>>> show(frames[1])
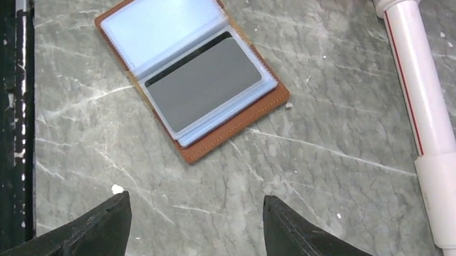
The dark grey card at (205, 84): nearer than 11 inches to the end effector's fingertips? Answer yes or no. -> Yes
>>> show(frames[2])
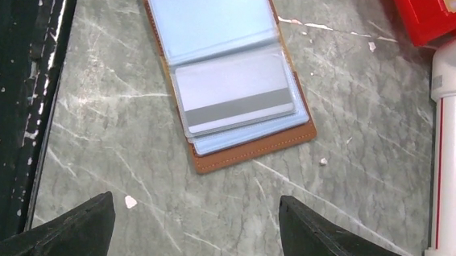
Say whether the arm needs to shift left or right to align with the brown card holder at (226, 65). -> Right
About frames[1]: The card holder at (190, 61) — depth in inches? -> 11.7 inches
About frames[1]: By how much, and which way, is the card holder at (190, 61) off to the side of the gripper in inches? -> Left by 0.4 inches
